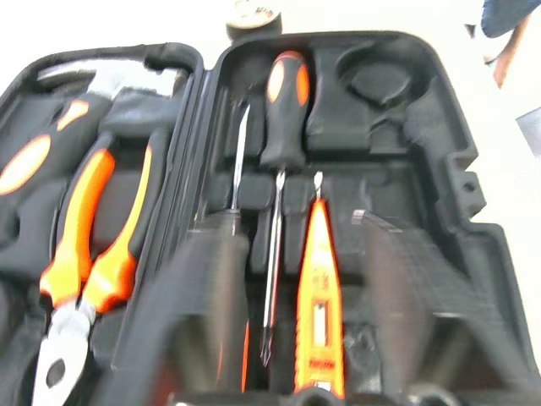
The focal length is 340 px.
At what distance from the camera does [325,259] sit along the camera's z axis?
0.478 feet

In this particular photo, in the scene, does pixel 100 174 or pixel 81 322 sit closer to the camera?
pixel 81 322

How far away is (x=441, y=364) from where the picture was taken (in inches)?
3.86

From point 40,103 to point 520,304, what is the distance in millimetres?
299

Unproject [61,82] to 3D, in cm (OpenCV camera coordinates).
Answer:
(-15.3, -9.0, 23.9)

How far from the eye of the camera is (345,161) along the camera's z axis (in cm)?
19.3

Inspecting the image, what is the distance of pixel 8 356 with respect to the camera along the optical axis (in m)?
0.15

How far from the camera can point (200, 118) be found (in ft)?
0.65

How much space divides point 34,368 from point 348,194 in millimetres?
165

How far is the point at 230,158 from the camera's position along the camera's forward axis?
0.20 metres

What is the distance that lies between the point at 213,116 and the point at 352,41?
0.11 meters

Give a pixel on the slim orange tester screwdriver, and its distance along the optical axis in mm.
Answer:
[318,304], 133 mm

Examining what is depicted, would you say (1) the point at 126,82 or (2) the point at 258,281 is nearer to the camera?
(2) the point at 258,281

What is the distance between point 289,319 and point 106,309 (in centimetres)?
8.5

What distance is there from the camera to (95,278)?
0.16 m

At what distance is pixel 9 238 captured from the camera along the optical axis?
0.579 feet

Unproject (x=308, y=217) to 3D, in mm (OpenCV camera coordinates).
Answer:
(19, 6, 170)

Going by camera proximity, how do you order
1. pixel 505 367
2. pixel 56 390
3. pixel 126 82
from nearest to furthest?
1. pixel 505 367
2. pixel 56 390
3. pixel 126 82
